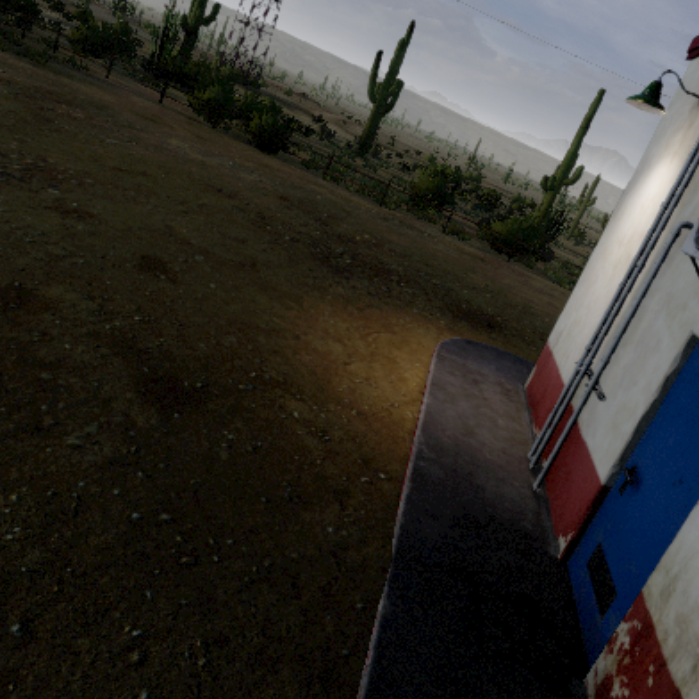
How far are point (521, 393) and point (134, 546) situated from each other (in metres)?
5.75

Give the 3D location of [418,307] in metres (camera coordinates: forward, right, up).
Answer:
(9.86, 1.22, 0.77)

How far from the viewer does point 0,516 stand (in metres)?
3.44

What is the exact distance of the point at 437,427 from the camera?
6214 millimetres

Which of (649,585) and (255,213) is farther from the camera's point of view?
(255,213)

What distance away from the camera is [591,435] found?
5.19 meters

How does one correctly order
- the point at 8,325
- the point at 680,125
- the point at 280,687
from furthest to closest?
the point at 680,125 → the point at 8,325 → the point at 280,687

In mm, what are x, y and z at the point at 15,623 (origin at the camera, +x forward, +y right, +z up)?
(2997, -1549, -1251)

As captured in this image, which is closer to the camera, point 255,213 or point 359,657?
point 359,657

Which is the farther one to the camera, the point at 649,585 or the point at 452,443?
the point at 452,443

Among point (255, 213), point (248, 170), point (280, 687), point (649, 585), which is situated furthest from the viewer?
point (248, 170)

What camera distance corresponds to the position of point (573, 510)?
4.98 metres

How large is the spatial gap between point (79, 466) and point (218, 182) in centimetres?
970

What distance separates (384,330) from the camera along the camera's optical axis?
8.30 meters

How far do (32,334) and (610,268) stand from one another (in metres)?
5.94

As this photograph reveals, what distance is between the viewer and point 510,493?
5578mm

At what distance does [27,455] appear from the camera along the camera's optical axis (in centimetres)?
389

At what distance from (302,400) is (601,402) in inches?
111

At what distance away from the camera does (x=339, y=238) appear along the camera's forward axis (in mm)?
12205

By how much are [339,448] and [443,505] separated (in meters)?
1.02

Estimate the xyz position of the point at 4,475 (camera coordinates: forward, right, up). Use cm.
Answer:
(371, -205, -72)

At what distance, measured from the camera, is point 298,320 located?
7398 mm

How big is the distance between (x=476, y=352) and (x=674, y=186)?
4.22 metres
